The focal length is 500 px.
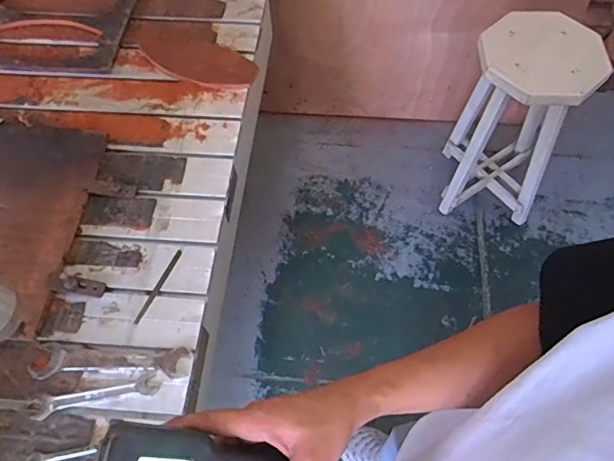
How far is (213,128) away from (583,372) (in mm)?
883

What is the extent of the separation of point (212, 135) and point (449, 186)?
3.394 feet

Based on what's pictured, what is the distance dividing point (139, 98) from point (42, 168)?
0.251 meters

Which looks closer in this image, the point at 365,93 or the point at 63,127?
the point at 63,127

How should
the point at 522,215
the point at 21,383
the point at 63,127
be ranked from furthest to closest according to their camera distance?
1. the point at 522,215
2. the point at 63,127
3. the point at 21,383

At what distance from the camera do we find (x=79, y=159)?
0.990 m

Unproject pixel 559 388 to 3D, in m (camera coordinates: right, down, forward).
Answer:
(0.162, 0.101, 0.314)

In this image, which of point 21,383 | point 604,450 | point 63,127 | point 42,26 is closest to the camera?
point 604,450

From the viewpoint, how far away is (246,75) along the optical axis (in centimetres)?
110.4

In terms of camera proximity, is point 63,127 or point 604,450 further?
point 63,127

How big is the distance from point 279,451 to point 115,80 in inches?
38.60

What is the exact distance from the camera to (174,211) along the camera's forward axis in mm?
954

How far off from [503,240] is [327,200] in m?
0.641

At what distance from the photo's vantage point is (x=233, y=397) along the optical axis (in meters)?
1.498

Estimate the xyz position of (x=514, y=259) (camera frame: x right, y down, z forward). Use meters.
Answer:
(0.710, 0.098, 1.683)

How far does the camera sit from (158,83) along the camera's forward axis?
1.111 m

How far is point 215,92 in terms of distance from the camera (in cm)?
109.6

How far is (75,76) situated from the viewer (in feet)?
3.717

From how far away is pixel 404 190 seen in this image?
1.830 m

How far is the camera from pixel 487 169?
5.801 ft

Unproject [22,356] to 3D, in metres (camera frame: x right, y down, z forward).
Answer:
(-0.463, 0.205, 0.817)

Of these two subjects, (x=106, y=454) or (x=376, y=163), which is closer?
(x=106, y=454)

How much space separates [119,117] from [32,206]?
25.8 centimetres
